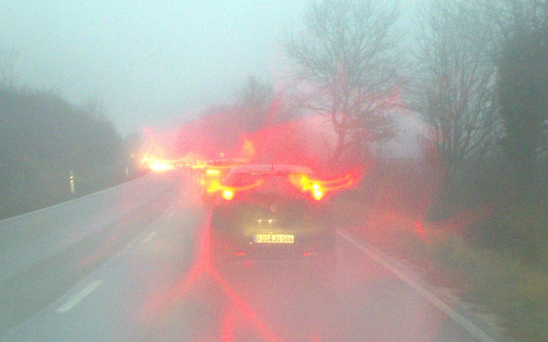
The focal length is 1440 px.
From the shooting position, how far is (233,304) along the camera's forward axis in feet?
58.0

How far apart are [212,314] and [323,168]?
88.3 inches

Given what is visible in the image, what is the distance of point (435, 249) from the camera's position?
2376 centimetres

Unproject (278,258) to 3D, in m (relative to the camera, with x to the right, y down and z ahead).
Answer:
(0.06, 1.06, 17.71)

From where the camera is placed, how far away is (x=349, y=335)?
17699 millimetres

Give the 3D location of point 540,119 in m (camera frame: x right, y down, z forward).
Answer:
(7.00, -1.34, 38.07)

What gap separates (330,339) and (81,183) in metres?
44.5

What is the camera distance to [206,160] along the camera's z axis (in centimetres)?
4610

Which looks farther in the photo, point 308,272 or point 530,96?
point 530,96

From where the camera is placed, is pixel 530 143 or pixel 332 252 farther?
pixel 530 143

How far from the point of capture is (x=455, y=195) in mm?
42897

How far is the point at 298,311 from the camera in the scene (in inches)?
698

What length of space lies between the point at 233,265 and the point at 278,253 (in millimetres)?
568

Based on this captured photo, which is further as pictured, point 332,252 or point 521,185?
point 521,185

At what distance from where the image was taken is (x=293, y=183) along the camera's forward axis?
17957mm

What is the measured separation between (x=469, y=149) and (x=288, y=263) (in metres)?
31.6

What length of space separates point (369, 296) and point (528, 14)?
18.5 meters

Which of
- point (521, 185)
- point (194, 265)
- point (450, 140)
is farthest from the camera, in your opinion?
point (450, 140)

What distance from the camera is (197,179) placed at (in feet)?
152

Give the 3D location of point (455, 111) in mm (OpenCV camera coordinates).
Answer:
(6045, -1956, 48111)

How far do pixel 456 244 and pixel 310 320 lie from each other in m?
6.69

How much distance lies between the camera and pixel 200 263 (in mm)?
17945

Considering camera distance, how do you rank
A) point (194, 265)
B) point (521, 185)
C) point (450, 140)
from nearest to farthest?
point (194, 265), point (521, 185), point (450, 140)
